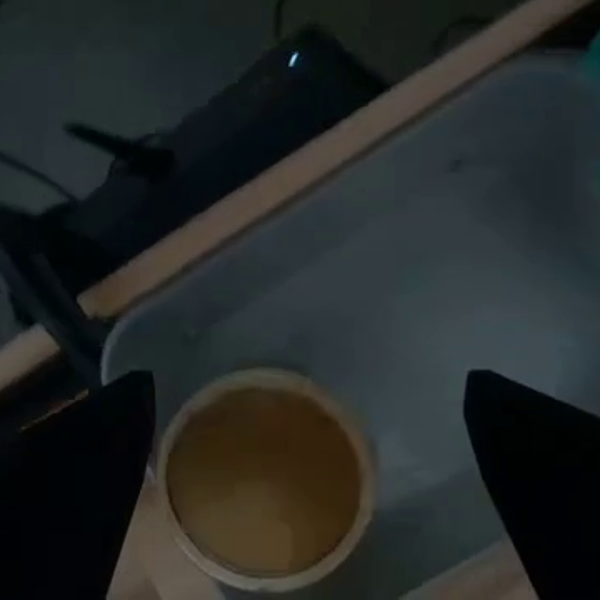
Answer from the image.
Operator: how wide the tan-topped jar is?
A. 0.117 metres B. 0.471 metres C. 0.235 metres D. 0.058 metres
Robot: D
